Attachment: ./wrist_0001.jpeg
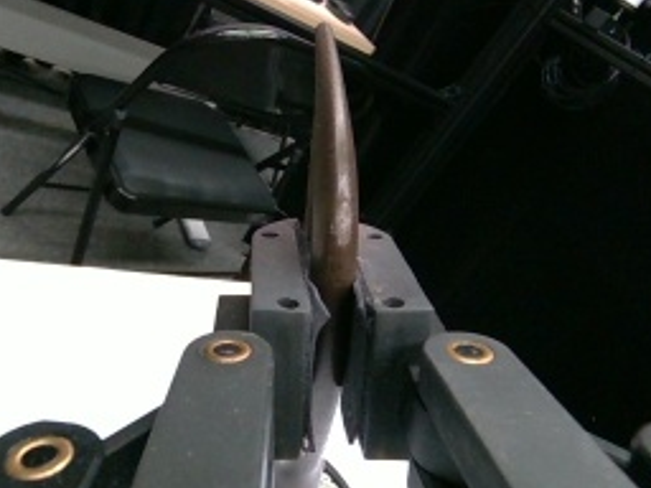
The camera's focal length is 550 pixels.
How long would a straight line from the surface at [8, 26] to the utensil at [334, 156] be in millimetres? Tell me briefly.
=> They're about 1592 millimetres apart.
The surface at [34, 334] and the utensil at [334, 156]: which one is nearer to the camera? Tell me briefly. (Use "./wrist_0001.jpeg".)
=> The utensil at [334, 156], it seems.
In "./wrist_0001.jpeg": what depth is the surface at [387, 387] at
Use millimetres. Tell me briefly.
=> About 87 millimetres.
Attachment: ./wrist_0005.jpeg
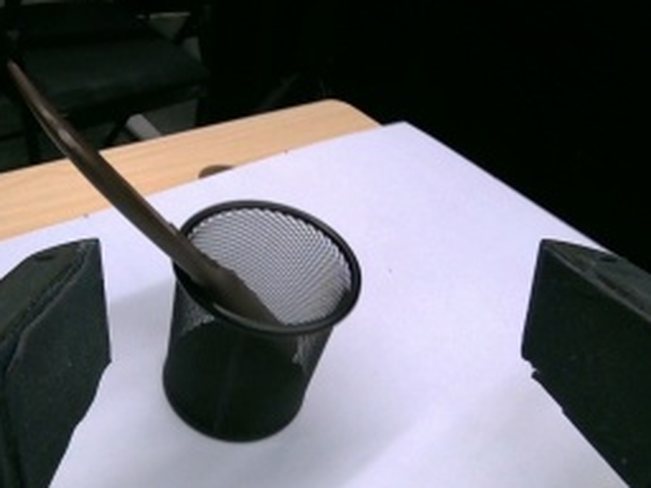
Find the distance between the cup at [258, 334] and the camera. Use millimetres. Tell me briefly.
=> Around 226 millimetres.
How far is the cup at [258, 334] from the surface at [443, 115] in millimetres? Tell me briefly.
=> Somewhere around 1240 millimetres.
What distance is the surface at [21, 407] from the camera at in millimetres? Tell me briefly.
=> The surface at [21, 407] sits about 68 millimetres away.
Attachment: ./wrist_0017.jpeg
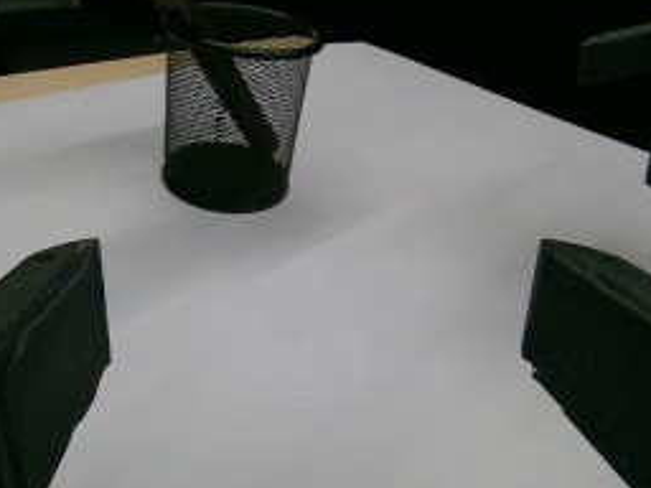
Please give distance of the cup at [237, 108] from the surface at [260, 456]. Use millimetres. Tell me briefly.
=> 180 millimetres
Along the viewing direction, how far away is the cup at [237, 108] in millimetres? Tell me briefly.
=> It's about 296 millimetres away.
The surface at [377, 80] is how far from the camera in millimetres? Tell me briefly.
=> The surface at [377, 80] sits about 603 millimetres away.
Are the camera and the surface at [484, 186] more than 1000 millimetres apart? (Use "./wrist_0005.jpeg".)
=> no
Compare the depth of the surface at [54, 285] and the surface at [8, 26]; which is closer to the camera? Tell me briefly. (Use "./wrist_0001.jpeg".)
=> The surface at [54, 285], I think.
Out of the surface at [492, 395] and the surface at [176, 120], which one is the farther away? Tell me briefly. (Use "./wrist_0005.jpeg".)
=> My answer is the surface at [176, 120].
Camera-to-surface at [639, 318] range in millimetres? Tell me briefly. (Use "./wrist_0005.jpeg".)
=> 80 millimetres, roughly.
